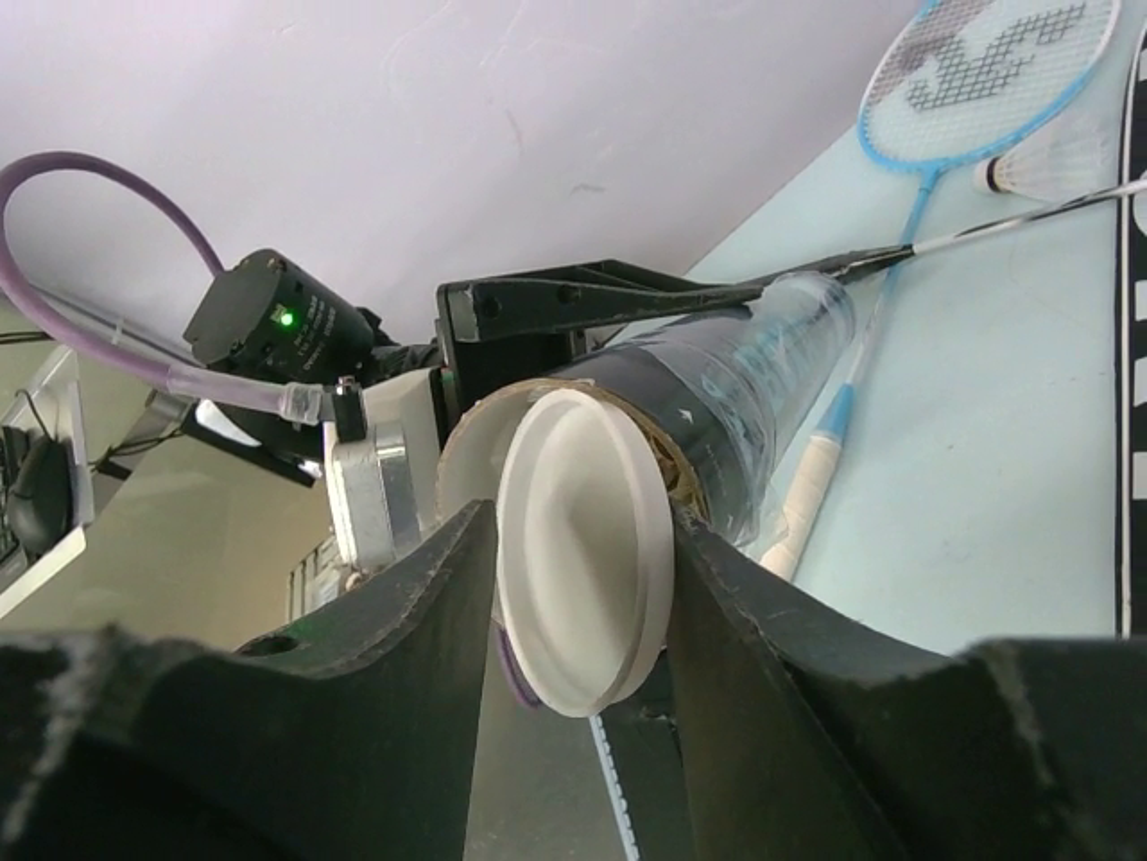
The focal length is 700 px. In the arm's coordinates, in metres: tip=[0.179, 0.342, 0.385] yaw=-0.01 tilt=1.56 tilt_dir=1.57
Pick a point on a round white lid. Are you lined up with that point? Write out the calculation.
Round white lid: at (583, 503)
Going straight down, the gripper lands at: (1017, 788)
Error right in the image ≈ 0.002 m
Error up in the image ≈ 0.003 m
Image right, in the arm's axes = (cos(yaw), sin(yaw)) = (cos(-0.01), sin(-0.01)) = (1.000, -0.010)
Image up, in the arm's axes = (-sin(yaw), cos(yaw)) = (0.010, 1.000)
Move = error right × image right + error up × image up = 0.002 × (1.000, -0.010) + 0.003 × (0.010, 1.000) = (0.002, 0.003) m
Target = tip + move = (0.179, 0.342) + (0.002, 0.003) = (0.181, 0.345) m
Length of the move = √(0.002² + 0.003²) = 0.004 m
Lined up (within 0.02 m)? 0.004 < 0.02, so yes
